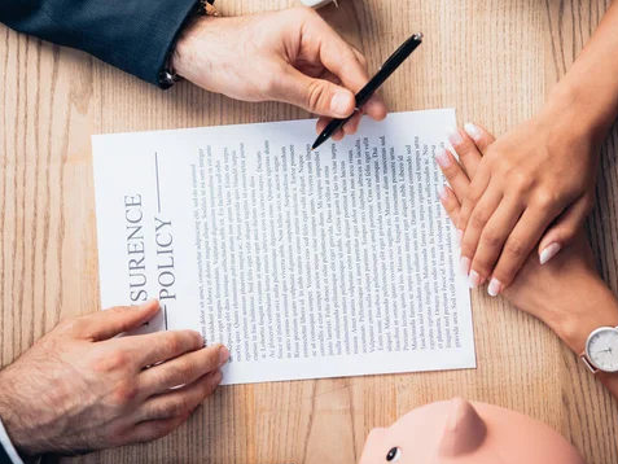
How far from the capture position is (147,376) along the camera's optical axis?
70 centimetres

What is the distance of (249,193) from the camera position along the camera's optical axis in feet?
2.47

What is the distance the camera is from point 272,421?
75cm

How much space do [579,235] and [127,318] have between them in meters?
0.51

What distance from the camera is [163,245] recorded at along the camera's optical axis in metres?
0.75

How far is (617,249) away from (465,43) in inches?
11.4

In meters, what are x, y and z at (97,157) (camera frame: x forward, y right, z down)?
(0.75, -0.25, -0.09)

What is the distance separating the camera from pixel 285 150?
2.47 ft

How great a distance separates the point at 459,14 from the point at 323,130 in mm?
208

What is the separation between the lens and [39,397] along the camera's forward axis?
69 centimetres

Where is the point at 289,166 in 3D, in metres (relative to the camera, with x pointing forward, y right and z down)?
(0.75, -0.02, -0.08)

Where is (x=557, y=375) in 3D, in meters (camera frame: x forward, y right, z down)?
(0.75, 0.28, 0.16)

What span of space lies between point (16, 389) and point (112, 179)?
255 millimetres

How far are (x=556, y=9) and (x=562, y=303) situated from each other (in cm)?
33

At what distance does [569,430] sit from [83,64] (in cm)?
70

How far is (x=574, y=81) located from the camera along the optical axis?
72 centimetres

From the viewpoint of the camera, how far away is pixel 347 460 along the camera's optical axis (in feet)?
2.44

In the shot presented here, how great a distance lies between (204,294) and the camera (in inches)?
29.7
